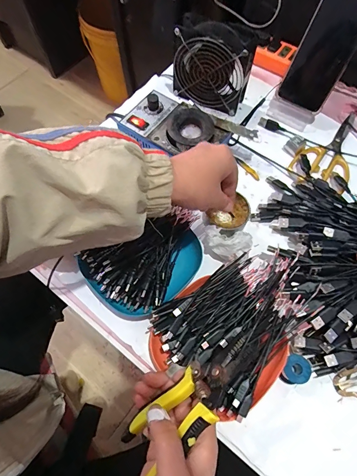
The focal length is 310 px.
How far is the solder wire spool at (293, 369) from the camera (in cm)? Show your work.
Edges: (302, 355), (289, 384)
True span across the line of sight ~ 3.6 cm
Apparent span = sqrt((302 - 289)**2 + (384 - 355)**2) = 32 px
Distance = focal length * true span / apparent span = 310 * 3.6 / 32 = 34.9 cm
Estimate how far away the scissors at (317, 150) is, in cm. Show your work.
Edges: (347, 116), (347, 183)
True span across the line of sight ~ 10.8 cm
Apparent span = 183 - 116 = 67 px
Distance = focal length * true span / apparent span = 310 * 10.8 / 67 = 50.0 cm
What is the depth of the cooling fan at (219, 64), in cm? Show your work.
Edges: (220, 22), (196, 104)
True span across the line of sight ~ 13.7 cm
Apparent span = sqrt((220 - 196)**2 + (104 - 22)**2) = 85 px
Distance = focal length * true span / apparent span = 310 * 13.7 / 85 = 50.0 cm
